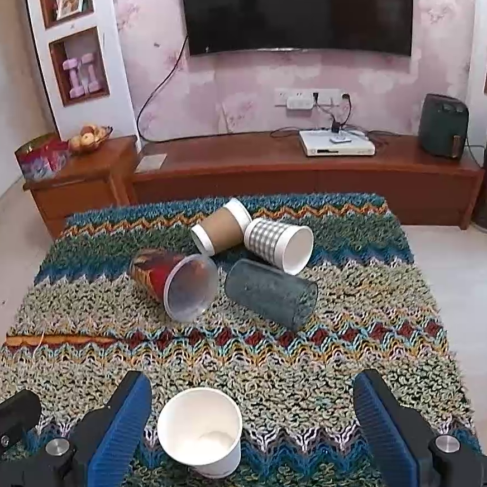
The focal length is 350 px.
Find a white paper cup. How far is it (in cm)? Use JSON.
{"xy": [287, 246], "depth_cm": 46.5}
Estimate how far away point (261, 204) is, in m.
0.646
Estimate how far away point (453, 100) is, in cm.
131.0
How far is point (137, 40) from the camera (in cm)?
131.0
